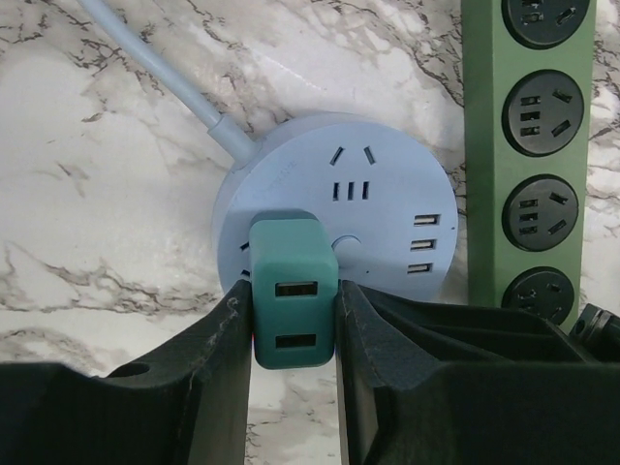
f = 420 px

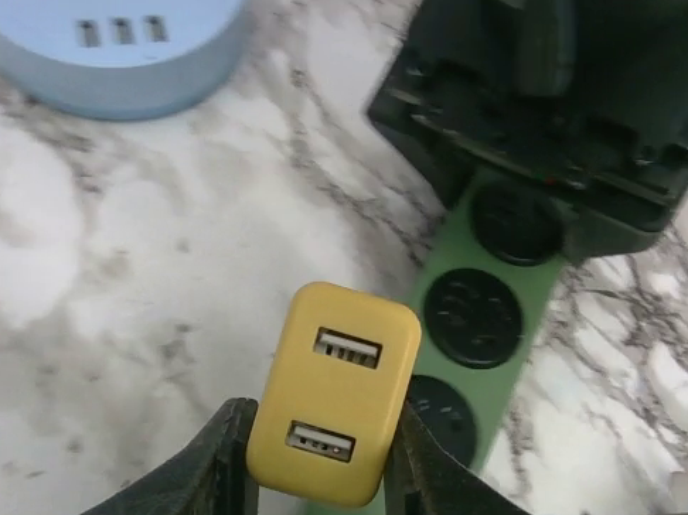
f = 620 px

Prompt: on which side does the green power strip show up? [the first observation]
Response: right

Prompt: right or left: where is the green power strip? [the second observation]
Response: right

